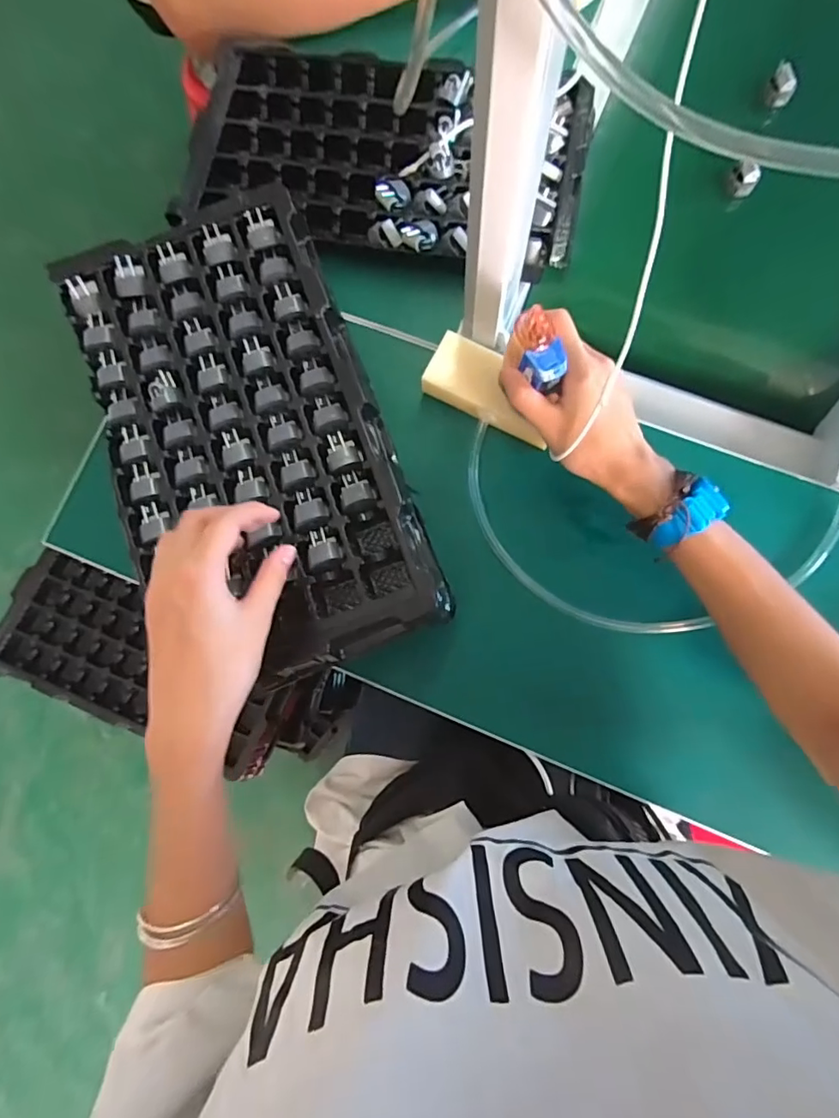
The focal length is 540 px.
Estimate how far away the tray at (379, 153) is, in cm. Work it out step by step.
Edge pixels: (193, 123), (580, 188)
Physical size ≈ 36.2 cm
Apparent size = √((580 − 193)² + (188 − 123)²) = 392 px
Depth = focal length × physical size ÷ apparent size = 540 × 36.2 ÷ 392 = 49.9 cm
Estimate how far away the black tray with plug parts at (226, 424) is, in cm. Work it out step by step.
Edge pixels: (159, 235), (325, 663)
Physical size ≈ 34.8 cm
Apparent size = √((325 − 159)² + (663 − 235)²) = 459 px
Depth = focal length × physical size ÷ apparent size = 540 × 34.8 ÷ 459 = 40.9 cm
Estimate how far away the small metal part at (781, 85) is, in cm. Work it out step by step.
Edge pixels: (791, 63), (768, 108)
Physical size ≈ 4.7 cm
Apparent size = √((791 − 768)² + (108 − 63)²) = 51 px
Depth = focal length × physical size ÷ apparent size = 540 × 4.7 ÷ 51 = 49.8 cm
